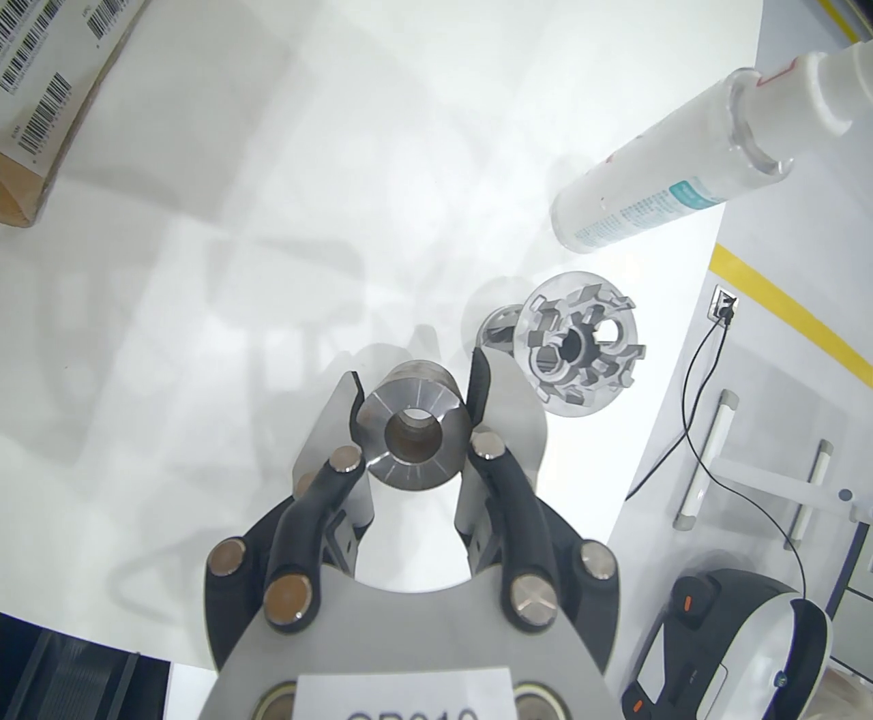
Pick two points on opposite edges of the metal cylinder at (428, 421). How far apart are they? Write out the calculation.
True size ≈ 3.4 cm
Edges: (361, 439), (467, 412)
Size in pixels = sqrt((467 - 361)^2 + (439 - 412)^2) = 109 px
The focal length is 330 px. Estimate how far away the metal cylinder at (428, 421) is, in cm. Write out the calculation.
Depth = focal length * true size / size in pixels = 330 * 3.4 / 109 = 10.3 cm
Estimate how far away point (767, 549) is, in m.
1.144
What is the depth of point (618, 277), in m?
0.191
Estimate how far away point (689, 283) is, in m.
0.204
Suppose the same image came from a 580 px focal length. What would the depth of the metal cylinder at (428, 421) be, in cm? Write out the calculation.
Depth = focal length * true size / size in pixels = 580 * 3.4 / 109 = 18.1 cm
